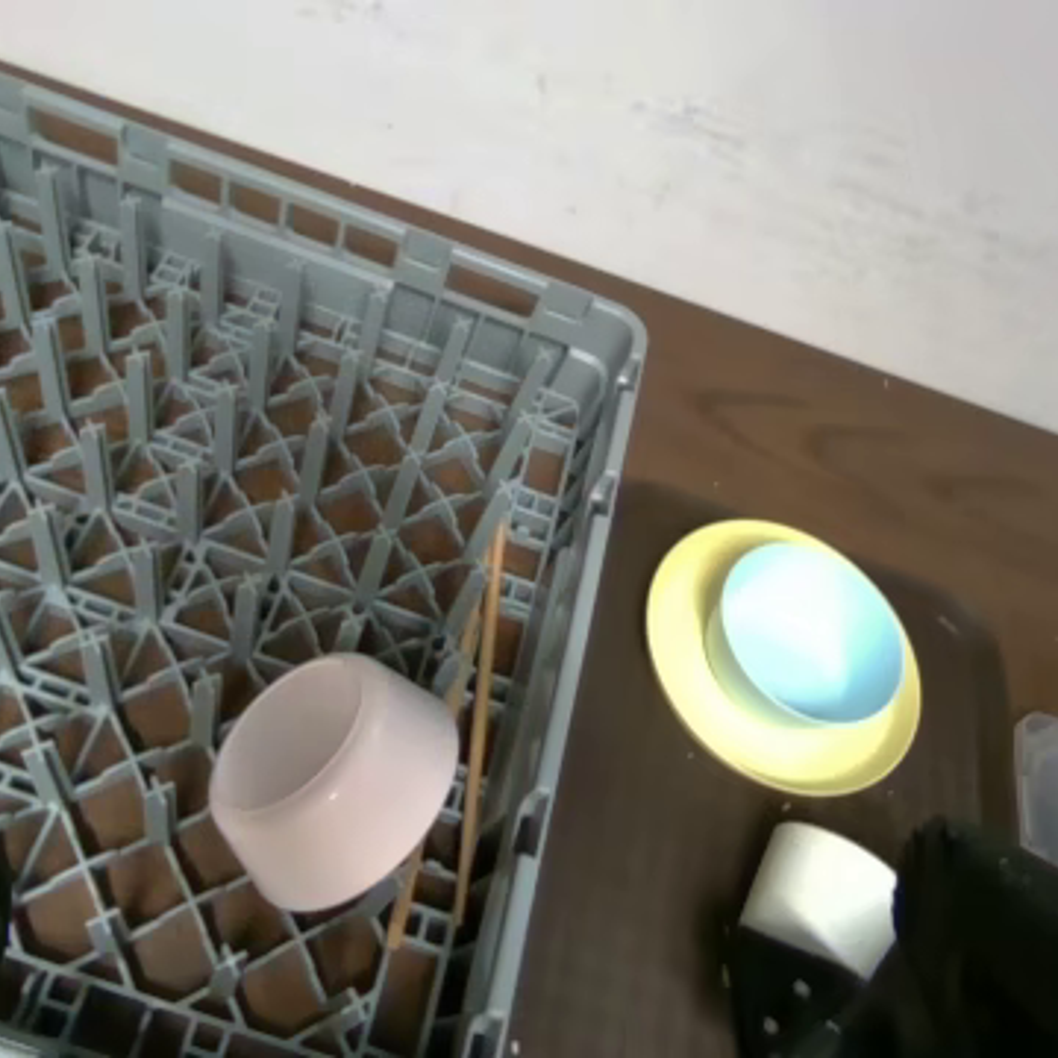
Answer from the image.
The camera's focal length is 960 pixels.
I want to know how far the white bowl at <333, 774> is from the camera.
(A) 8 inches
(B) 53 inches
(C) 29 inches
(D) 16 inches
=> D
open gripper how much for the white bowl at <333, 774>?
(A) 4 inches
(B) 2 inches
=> A
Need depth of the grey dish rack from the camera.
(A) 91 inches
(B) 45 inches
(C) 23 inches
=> C
